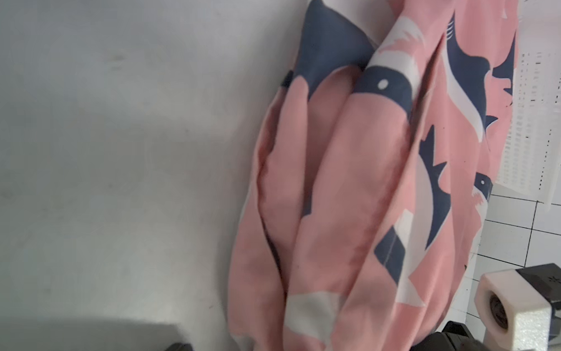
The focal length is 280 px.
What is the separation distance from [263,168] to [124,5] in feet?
0.178

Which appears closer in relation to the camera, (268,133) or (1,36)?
(1,36)

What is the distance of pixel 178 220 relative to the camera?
93 mm

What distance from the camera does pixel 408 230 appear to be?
3.45 inches

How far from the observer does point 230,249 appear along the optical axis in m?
0.108

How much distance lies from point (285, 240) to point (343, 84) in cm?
5.6

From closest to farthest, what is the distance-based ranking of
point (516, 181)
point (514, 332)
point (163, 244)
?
point (163, 244)
point (514, 332)
point (516, 181)

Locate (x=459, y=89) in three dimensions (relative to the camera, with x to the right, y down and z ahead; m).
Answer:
(0.091, -0.041, 0.135)

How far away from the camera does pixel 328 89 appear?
9.9cm

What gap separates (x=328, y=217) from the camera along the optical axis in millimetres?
89

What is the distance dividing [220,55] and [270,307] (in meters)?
0.082

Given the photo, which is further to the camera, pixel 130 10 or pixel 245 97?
pixel 245 97

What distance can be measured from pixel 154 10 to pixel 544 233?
2.631 ft

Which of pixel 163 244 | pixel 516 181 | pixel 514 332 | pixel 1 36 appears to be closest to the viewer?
pixel 1 36

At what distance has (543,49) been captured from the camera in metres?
0.333

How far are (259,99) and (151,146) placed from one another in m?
0.040

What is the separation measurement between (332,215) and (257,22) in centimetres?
6.8

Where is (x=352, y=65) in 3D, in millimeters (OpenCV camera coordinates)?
(27, -37, 101)

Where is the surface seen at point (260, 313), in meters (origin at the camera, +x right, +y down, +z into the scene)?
(-0.007, 0.046, 0.098)

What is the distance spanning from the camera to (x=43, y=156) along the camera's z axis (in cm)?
7.0

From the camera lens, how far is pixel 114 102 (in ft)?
0.255

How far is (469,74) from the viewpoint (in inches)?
5.45

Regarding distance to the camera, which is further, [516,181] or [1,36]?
[516,181]
